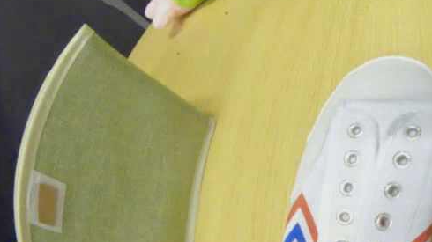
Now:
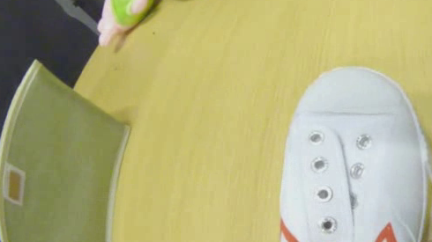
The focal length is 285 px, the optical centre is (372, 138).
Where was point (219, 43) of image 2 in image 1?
[344, 20]
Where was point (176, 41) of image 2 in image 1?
[267, 20]
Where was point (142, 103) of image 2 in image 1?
[226, 90]
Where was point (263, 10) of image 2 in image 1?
out of view
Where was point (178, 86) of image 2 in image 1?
[292, 68]
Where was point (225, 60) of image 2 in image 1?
[364, 38]
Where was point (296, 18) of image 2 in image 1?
out of view
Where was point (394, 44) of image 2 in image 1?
out of view
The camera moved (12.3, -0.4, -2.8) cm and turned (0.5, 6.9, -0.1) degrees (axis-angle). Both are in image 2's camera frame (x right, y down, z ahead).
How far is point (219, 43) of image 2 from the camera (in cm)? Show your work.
In image 1: (344, 20)
Lens distortion: too large to triangulate
Depth ≈ 28.5 cm
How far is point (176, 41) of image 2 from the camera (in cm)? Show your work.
In image 1: (267, 20)
Lens distortion: too large to triangulate
Depth ≈ 32.4 cm
